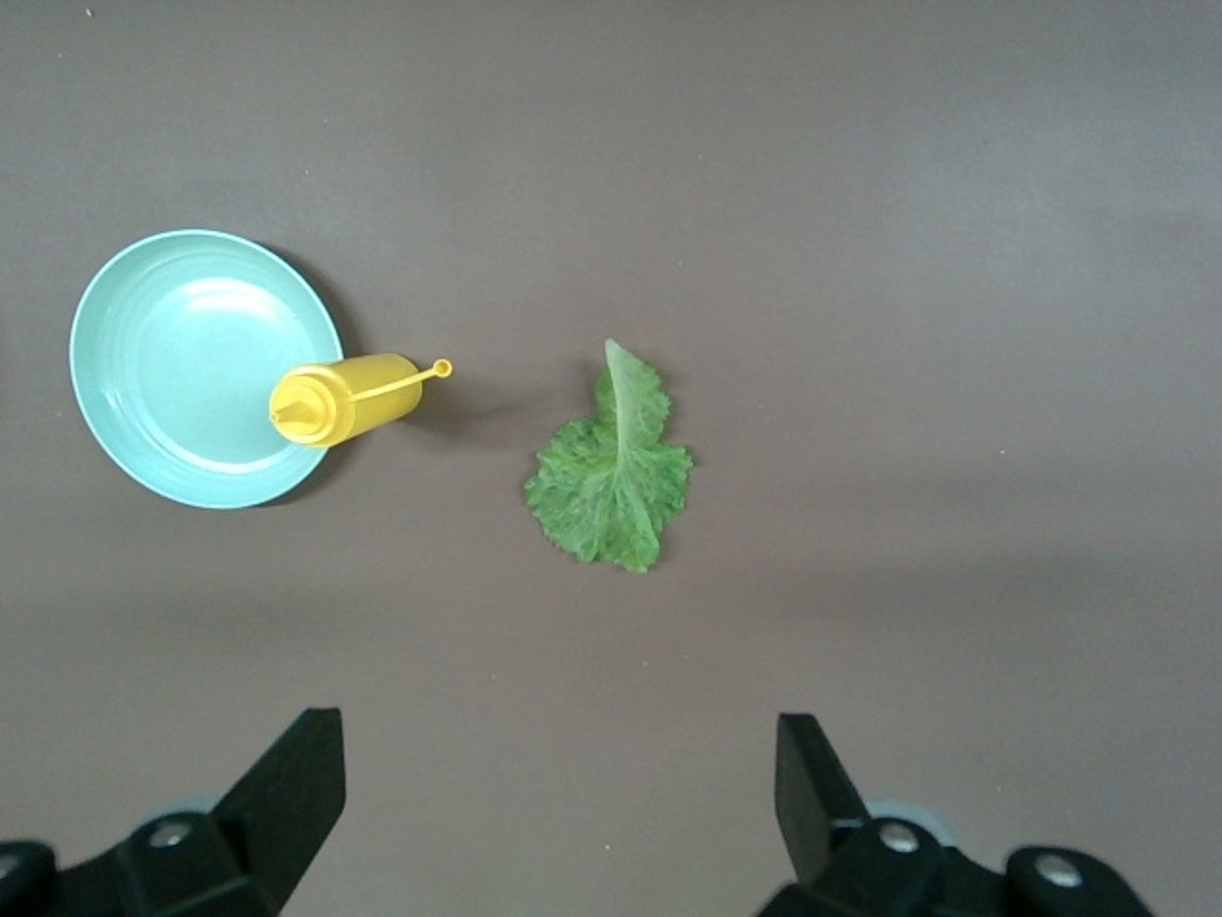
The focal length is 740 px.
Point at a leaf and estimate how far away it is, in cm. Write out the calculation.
Pixel: (608, 486)
Edge pixels: (569, 553), (665, 395)
Size in pixels = sqrt((665 - 569)**2 + (553 - 395)**2) = 185 px
Physical size ~ 14.2 cm
Distance from the camera = focal length * physical size / size in pixels = 740 * 14.2 / 185 = 56.8 cm
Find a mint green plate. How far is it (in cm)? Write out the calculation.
Pixel: (193, 323)
Edge pixels: (178, 500), (226, 233)
Size in pixels = sqrt((226 - 178)**2 + (500 - 233)**2) = 271 px
Physical size ~ 19.8 cm
Distance from the camera = focal length * physical size / size in pixels = 740 * 19.8 / 271 = 54.1 cm
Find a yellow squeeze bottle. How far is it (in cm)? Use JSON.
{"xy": [325, 402], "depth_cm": 39.9}
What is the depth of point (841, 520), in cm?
56.4
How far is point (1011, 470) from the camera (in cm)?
55.4
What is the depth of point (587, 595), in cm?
58.0
